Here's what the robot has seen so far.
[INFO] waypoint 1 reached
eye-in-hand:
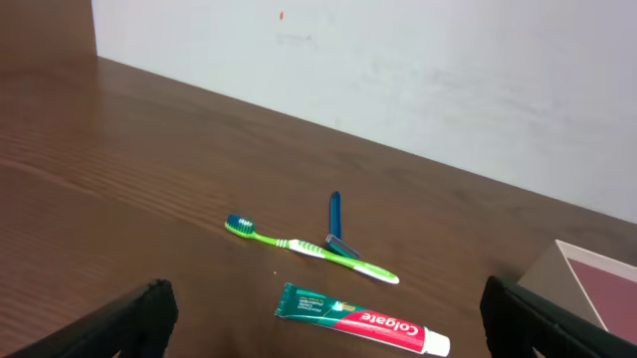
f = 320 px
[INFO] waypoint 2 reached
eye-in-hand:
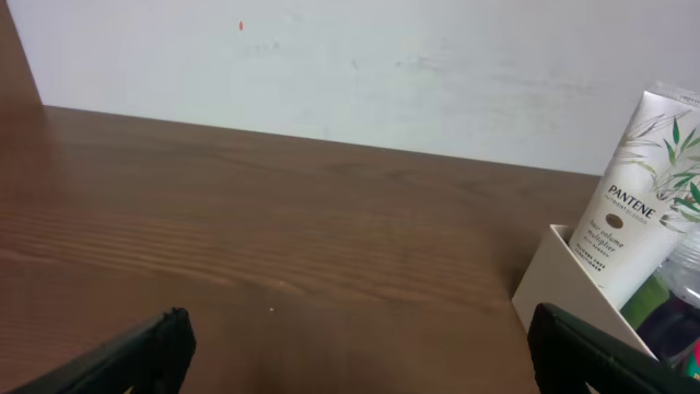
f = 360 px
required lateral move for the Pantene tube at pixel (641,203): Right.
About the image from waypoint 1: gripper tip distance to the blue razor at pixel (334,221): 28.7 cm.
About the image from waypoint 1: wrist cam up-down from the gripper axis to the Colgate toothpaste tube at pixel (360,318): 14.6 cm down.
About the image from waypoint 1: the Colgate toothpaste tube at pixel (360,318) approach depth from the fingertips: 11.7 cm.
